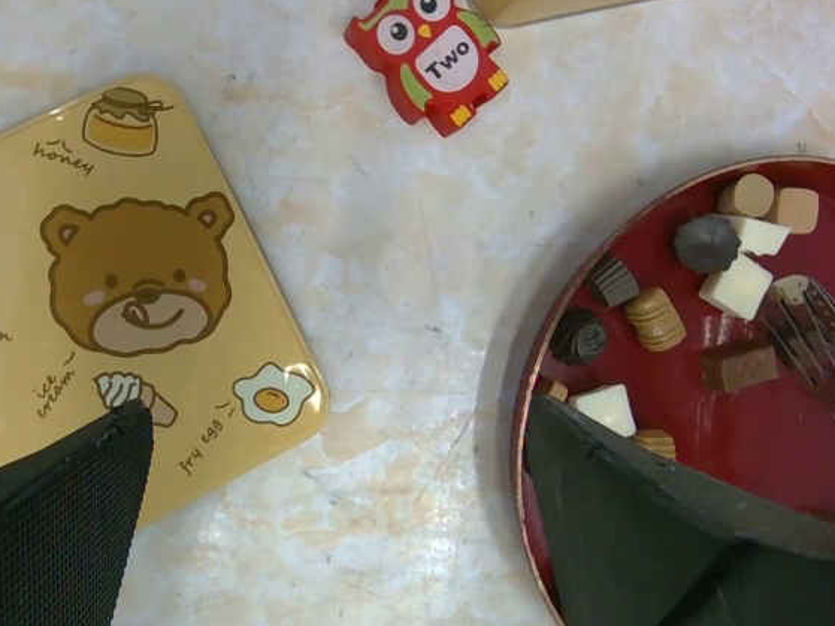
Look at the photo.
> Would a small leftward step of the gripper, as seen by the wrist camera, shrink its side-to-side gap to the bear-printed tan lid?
yes
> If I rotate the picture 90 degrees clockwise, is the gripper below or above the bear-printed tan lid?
below
